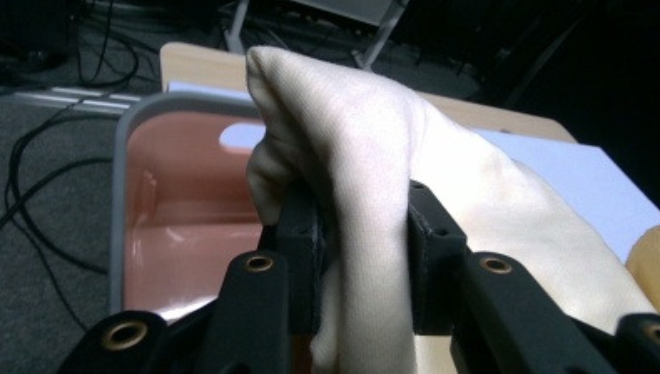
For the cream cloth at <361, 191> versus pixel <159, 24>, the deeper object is pixel <159, 24>.
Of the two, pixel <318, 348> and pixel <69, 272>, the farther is pixel <69, 272>.
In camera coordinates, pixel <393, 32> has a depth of 2.307 m.
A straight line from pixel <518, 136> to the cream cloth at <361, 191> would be 0.604 m long.
